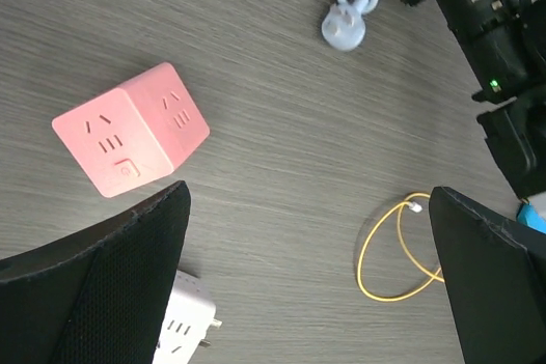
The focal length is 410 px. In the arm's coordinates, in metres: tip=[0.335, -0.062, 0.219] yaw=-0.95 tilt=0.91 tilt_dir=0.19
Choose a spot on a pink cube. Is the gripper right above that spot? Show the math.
Pink cube: at (129, 136)
Going straight down, the gripper lands at: (195, 147)
Gap right in the picture ≈ -0.053 m
Gap up in the picture ≈ 0.014 m
Picture right, in the arm's axes = (cos(yaw), sin(yaw)) = (cos(-0.95), sin(-0.95)) = (0.582, -0.813)
Picture up, in the arm's axes = (-sin(yaw), cos(yaw)) = (0.813, 0.582)
Move = gap right · picture right + gap up · picture up = -0.053 · (0.582, -0.813) + 0.014 · (0.813, 0.582) = (-0.019, 0.051) m
Target = tip + move = (0.335, -0.062) + (-0.019, 0.051) = (0.316, -0.011) m
Length of the move = √((-0.019)² + 0.051²) = 0.054 m
Lined up (within 0.02 m)? 0.054 ≥ 0.02, so no
